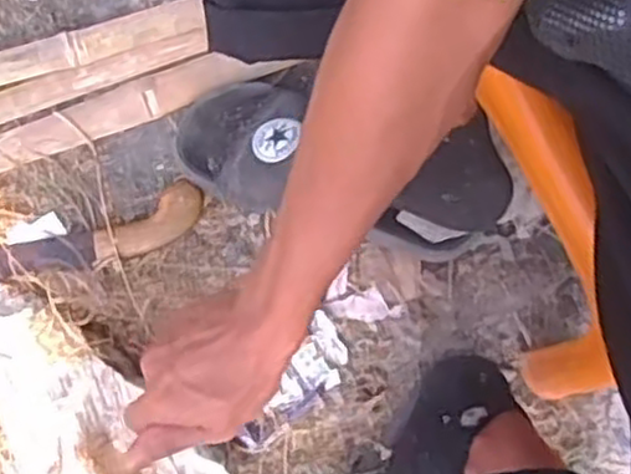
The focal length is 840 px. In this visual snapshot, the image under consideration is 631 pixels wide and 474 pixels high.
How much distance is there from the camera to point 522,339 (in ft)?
2.417

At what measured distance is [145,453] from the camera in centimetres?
52.0

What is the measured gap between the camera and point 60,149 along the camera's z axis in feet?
2.268

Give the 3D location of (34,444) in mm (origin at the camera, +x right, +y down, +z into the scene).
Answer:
(-209, 151, 625)

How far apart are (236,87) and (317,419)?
0.279 m

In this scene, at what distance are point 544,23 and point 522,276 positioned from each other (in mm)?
380

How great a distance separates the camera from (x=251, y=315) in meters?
0.509

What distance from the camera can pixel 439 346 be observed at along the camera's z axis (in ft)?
2.379

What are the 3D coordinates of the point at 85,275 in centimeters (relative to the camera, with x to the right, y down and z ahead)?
(-18.7, 3.0, 67.1)

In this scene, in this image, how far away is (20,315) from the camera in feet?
2.065

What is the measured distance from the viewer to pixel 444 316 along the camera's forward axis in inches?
28.62

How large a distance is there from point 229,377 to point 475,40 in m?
0.247

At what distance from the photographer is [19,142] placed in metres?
0.675

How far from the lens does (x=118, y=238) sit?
0.672 metres

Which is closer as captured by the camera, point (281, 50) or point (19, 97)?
point (281, 50)

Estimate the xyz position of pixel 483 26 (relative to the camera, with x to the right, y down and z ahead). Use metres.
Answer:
(0.075, -0.095, 0.379)

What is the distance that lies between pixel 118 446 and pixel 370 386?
0.694 ft

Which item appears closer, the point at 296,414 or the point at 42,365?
the point at 42,365

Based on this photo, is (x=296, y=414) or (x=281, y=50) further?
(x=296, y=414)

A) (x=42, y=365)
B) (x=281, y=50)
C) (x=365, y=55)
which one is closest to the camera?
(x=365, y=55)

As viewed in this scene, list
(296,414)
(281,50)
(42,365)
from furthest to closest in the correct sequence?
1. (296,414)
2. (42,365)
3. (281,50)

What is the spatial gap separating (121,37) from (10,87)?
0.335ft

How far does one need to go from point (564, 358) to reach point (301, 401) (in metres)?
0.203
